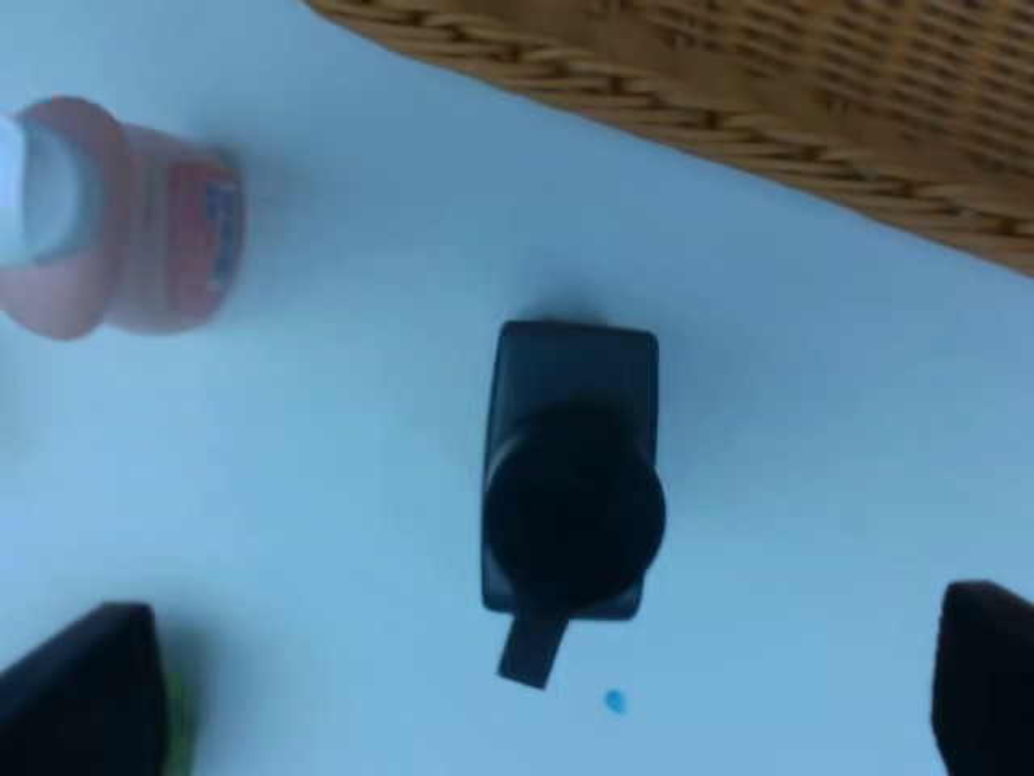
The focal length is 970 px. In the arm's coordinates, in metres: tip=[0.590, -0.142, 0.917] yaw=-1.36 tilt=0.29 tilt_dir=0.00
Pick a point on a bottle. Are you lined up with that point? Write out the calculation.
Bottle: pixel (155, 217)
Going straight down, the gripper lands at: (515, 504)
Offset right in the image ≈ -0.087 m
Offset up in the image ≈ 0.063 m
Image right, in the arm's axes = (cos(yaw), sin(yaw)) = (cos(-1.36), sin(-1.36)) = (0.209, -0.978)
Image up, in the arm's axes = (-sin(yaw), cos(yaw)) = (0.978, 0.209)
Move = offset right * image right + offset up * image up = -0.087 * (0.209, -0.978) + 0.063 * (0.978, 0.209) = (0.043, 0.098) m
New position = tip + move = (0.590, -0.142) + (0.043, 0.098) = (0.633, -0.044) m
Length of the move = sqrt(0.043^2 + 0.098^2) = 0.107 m
Lined up (within 0.02 m)? 0.107 >= 0.02, so no
